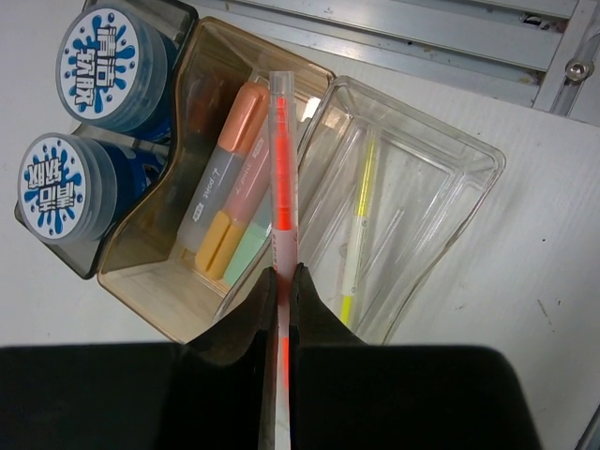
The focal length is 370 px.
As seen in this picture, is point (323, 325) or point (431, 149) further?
point (431, 149)

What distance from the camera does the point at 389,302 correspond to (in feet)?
0.751

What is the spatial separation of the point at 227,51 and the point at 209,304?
15.7cm

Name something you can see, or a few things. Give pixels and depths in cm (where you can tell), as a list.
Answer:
- thin yellow pen (356,235): 22.4 cm
- thin red-pink pen (282,169): 12.4 cm
- clear tray (473,201)

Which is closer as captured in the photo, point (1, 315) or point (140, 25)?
point (140, 25)

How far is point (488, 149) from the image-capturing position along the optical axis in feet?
0.679

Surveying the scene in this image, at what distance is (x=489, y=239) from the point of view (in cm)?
21.0

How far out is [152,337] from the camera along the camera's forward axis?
28.5cm

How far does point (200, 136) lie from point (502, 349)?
218 mm

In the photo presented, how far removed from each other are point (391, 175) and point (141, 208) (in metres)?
0.149

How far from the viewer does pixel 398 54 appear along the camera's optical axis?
0.788 ft

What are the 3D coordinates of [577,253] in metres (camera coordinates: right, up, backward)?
(0.148, -0.014, -0.197)

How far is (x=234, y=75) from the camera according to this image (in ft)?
0.735

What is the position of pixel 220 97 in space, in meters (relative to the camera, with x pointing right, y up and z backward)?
(-0.049, 0.079, -0.224)

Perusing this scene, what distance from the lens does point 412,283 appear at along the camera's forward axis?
0.224 metres

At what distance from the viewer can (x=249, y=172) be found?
22.8cm

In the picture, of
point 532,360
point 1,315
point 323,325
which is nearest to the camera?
point 323,325

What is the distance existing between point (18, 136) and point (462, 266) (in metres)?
0.372
